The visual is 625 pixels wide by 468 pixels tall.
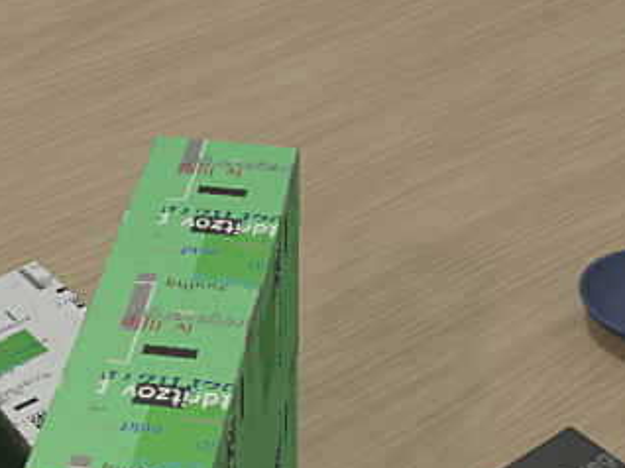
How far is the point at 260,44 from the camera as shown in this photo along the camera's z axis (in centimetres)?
134.9

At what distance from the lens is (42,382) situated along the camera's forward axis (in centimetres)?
101.0

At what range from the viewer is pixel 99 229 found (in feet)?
3.811

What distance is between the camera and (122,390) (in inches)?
23.38

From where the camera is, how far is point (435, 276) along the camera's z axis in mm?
1126

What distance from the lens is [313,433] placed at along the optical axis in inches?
39.81

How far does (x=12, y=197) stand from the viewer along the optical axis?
1.188 metres
